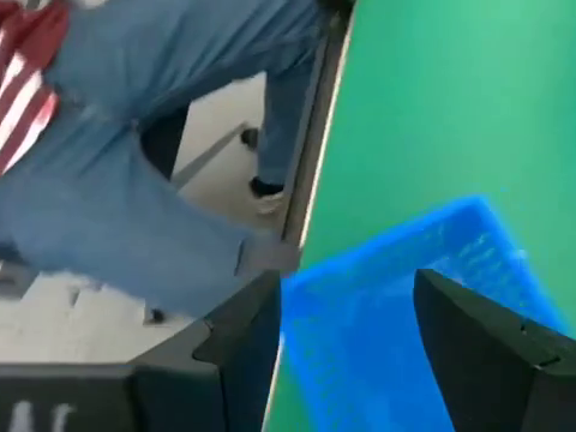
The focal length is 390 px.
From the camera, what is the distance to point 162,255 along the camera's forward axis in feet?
1.653

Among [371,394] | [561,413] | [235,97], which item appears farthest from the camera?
[235,97]

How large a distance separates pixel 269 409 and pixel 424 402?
3.49 inches

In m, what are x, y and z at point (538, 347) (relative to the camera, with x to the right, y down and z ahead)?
(0.041, 0.021, 0.061)

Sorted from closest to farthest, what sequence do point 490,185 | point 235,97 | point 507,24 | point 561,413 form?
point 561,413
point 490,185
point 507,24
point 235,97

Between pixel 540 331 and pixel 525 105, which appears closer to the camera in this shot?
pixel 540 331

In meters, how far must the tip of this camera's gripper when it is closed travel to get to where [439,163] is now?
0.164

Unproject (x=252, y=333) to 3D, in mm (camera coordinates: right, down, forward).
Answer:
(-7, 22, 73)

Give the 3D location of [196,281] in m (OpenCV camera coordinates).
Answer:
(-0.116, 0.083, 0.500)

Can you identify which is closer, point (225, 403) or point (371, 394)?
point (225, 403)

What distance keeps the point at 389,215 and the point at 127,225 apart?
376mm

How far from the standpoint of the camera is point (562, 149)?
0.730ft

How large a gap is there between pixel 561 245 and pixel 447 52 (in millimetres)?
146

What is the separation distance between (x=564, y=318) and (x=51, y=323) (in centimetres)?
138.0

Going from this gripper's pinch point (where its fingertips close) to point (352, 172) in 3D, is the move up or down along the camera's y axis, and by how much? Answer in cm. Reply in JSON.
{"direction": "up", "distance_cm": 4.9}

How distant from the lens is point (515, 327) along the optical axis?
0.068 m

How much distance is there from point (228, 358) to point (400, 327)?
17.3cm

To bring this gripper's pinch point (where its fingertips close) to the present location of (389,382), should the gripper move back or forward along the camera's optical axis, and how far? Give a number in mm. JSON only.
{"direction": "forward", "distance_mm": 100}

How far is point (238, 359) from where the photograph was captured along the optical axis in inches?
2.54

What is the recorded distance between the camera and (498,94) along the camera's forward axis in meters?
0.243

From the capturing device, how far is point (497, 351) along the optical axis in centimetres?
6.5

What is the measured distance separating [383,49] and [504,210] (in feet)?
0.461

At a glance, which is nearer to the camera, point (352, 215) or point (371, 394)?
point (371, 394)

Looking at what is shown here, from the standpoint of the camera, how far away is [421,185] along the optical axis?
241 mm

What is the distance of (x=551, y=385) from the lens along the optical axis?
0.053 m

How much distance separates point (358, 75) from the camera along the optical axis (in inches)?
10.84

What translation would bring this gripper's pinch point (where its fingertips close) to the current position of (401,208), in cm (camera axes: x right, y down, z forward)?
(5.4, -2.5, 13.2)
